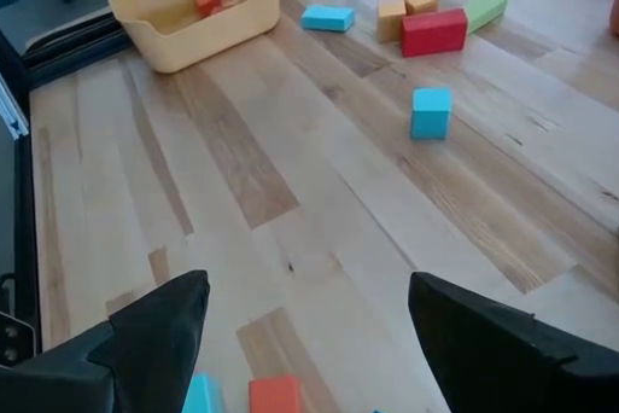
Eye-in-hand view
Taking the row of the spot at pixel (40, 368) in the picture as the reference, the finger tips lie above it.
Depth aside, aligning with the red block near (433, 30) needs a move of 6in to the right and 4in up.
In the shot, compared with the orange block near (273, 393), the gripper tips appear higher.
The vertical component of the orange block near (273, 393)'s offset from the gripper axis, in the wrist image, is 5in down.
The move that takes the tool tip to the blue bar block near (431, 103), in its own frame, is 5in to the right, 1in up and 10in forward.
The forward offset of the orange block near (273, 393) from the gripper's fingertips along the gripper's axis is 3in.
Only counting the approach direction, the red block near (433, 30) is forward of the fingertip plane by 14in.
